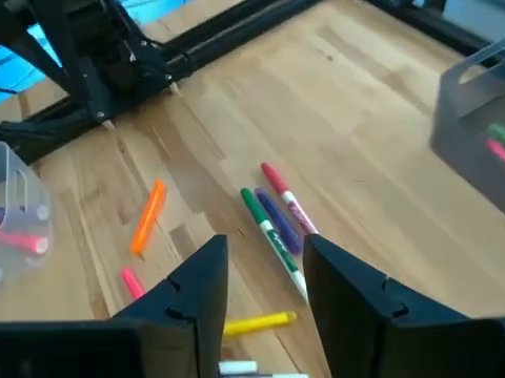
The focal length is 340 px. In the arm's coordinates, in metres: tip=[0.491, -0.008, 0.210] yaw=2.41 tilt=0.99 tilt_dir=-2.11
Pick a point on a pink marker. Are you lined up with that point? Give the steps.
Pink marker: pixel (270, 173)
Spot straight below the gripper: (323, 352)
Error right in the image ≈ -0.031 m
Error up in the image ≈ 0.178 m
Image right, in the arm's axes = (cos(yaw), sin(yaw)) = (cos(2.41), sin(2.41)) = (-0.744, 0.668)
Image up, in the arm's axes = (-sin(yaw), cos(yaw)) = (-0.668, -0.744)
Move = error right × image right + error up × image up = -0.031 × (-0.744, 0.668) + 0.178 × (-0.668, -0.744) = (-0.096, -0.153) m
Goal = tip + move = (0.491, -0.008) + (-0.096, -0.153) = (0.395, -0.161) m
Length of the move = √((-0.096)² + (-0.153)²) = 0.181 m
Lined up (within 0.02 m)? 0.181 ≥ 0.02, so no
